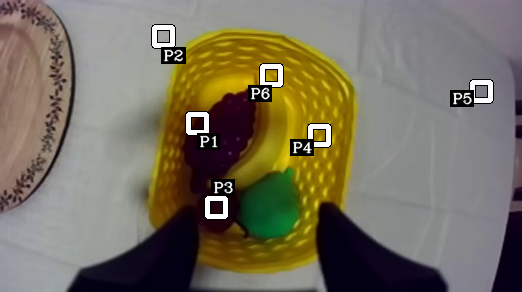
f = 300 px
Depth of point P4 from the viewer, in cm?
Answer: The depth is 33.4 centimetres.
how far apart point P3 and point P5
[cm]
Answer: Estimated: 52.3 centimetres.
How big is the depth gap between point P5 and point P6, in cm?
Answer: Approximately 13.2 centimetres.
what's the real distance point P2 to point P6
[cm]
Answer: The distance is about 14.1 centimetres.
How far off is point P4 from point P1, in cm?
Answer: Estimated: 13.3 centimetres.
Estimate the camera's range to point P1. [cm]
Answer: It's 30.2 centimetres away.
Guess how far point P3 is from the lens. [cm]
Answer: About 30.3 centimetres.
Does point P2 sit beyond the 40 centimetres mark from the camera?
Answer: no
